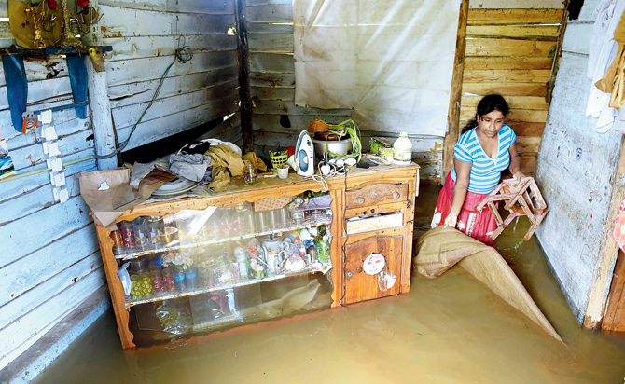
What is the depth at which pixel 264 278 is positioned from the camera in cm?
310

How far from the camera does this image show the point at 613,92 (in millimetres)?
2584

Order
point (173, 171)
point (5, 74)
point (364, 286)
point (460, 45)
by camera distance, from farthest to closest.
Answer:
point (460, 45) → point (364, 286) → point (173, 171) → point (5, 74)

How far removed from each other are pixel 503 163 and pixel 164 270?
2775 mm

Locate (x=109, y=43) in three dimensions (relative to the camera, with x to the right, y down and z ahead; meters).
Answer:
(-1.44, -1.05, 3.02)

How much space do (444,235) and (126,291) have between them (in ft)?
8.16

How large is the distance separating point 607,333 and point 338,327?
6.31 feet

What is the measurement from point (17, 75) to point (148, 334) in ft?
6.27

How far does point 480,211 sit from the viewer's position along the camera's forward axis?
3639mm

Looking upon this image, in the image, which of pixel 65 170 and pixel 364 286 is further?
pixel 364 286

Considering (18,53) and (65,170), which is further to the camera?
(65,170)

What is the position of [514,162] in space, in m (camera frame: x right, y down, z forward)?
(1.79, -0.26, 3.78)

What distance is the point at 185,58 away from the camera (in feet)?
12.8

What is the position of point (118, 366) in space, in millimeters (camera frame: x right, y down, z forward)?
(-1300, 1169, 2846)

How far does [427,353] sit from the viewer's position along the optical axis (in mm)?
2916

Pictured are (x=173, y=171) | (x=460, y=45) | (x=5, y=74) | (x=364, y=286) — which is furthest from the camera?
(x=460, y=45)

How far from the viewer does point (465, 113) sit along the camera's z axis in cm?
502

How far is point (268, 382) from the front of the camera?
8.90 ft

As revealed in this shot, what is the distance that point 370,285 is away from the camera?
11.1 ft

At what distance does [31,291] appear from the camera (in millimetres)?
2713

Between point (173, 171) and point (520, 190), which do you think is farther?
point (520, 190)

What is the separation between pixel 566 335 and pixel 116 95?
3.69 metres

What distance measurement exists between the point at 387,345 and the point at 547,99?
3.40 meters
